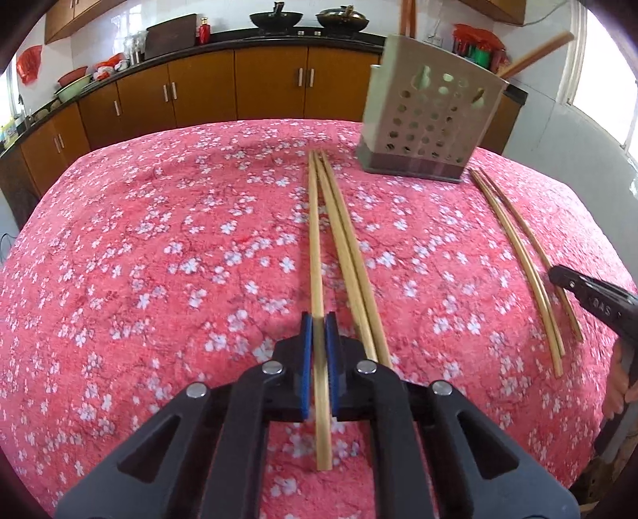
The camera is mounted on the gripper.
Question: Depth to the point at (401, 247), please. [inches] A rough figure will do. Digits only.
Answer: 7

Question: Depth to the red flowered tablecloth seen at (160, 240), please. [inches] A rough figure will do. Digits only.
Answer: 6

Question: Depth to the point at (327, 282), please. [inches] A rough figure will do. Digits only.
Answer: 6

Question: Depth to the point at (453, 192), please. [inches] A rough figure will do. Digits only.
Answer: 9

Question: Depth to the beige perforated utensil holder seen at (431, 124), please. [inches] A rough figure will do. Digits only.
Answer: 8

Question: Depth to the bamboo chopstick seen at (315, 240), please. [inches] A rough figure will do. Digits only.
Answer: 6

